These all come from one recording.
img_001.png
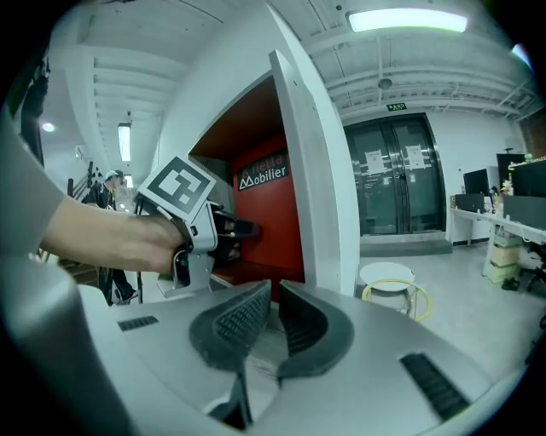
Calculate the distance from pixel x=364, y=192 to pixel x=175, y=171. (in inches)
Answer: Straight-line distance, pixel x=364, y=192 to pixel x=175, y=171: 127.2 inches.
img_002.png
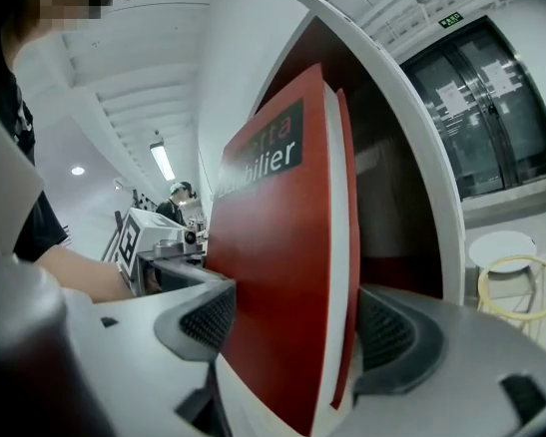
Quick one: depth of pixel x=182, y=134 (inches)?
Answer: Along the camera's viewing axis, pixel x=182, y=134 is 84.3 inches out.
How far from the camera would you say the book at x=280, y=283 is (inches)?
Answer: The scene depth at the book at x=280, y=283 is 3.9 inches.
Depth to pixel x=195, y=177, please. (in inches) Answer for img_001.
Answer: Pixel x=195, y=177 has a depth from the camera of 5.3 inches.
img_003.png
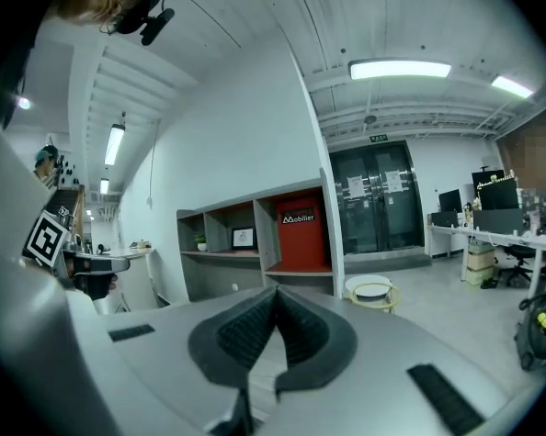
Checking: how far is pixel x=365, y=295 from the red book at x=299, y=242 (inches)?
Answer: The distance separating pixel x=365, y=295 and the red book at x=299, y=242 is roughly 43.7 inches.
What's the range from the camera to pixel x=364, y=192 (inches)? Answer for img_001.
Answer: The z-distance from the camera to pixel x=364, y=192 is 99.3 inches.
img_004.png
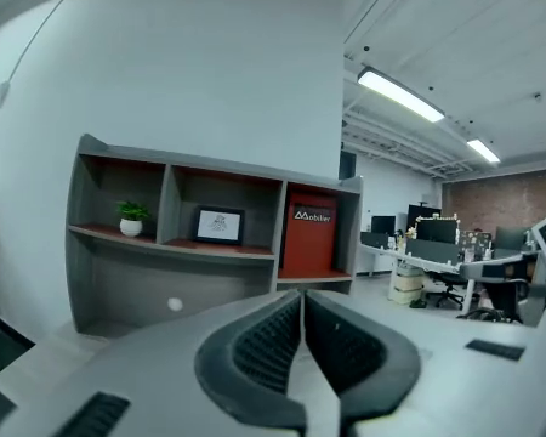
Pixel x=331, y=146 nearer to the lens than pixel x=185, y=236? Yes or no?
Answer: no
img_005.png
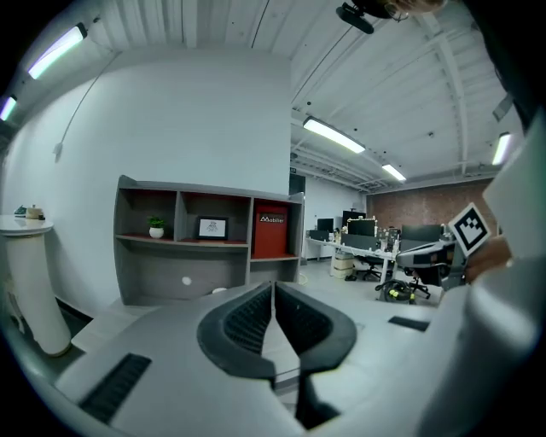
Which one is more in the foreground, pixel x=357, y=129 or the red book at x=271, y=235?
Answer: Of pixel x=357, y=129 and the red book at x=271, y=235, nearest the camera position is the red book at x=271, y=235.
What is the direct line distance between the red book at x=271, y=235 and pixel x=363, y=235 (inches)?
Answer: The distance of the red book at x=271, y=235 from pixel x=363, y=235 is about 87.6 inches.
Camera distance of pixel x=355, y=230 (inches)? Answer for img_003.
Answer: The camera sees pixel x=355, y=230 at a depth of 118.3 inches.
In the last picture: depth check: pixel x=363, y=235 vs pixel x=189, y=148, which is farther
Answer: Comparing pixel x=189, y=148 and pixel x=363, y=235, the more distant object is pixel x=363, y=235.
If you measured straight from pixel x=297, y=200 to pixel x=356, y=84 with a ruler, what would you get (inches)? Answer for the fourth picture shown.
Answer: Between pixel x=297, y=200 and pixel x=356, y=84, the distance is 86.6 inches.
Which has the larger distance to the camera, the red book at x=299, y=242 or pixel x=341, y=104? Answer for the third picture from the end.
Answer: Out of the red book at x=299, y=242 and pixel x=341, y=104, the one further from the camera is pixel x=341, y=104.
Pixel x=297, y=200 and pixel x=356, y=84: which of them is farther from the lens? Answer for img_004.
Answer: Seen from the camera, of pixel x=297, y=200 and pixel x=356, y=84 the further one is pixel x=356, y=84.
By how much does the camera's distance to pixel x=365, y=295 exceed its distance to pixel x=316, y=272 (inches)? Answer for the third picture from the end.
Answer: The distance from the camera to pixel x=365, y=295 exceeds that to pixel x=316, y=272 by 24.2 inches.
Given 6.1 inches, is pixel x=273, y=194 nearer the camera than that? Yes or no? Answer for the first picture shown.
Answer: no
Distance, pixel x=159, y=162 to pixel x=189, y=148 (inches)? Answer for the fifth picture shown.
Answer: As the crow flies, pixel x=159, y=162 to pixel x=189, y=148 is 7.2 inches.
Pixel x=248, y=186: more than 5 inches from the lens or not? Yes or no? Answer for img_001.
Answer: yes
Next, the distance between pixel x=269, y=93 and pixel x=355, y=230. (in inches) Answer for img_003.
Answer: The 3D distance between pixel x=269, y=93 and pixel x=355, y=230 comes to 128.0 inches.
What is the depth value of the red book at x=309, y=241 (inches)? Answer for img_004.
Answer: The distance from the camera to the red book at x=309, y=241 is 23.7 inches.
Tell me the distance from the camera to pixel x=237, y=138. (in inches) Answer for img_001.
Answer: Seen from the camera, pixel x=237, y=138 lies at a depth of 8.8 inches.
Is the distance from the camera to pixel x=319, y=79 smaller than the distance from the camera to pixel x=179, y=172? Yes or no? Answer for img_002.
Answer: yes
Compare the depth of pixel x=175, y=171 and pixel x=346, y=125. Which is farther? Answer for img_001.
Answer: In terms of distance to the camera, between pixel x=175, y=171 and pixel x=346, y=125 the larger belongs to pixel x=346, y=125.
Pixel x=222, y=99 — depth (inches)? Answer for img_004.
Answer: Pixel x=222, y=99 has a depth from the camera of 22.9 inches.
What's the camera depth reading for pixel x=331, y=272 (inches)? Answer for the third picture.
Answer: From the lens, pixel x=331, y=272 is about 16.0 inches away.
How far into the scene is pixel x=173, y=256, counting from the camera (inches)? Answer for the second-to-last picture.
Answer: In camera coordinates, pixel x=173, y=256 has a depth of 22.7 inches.
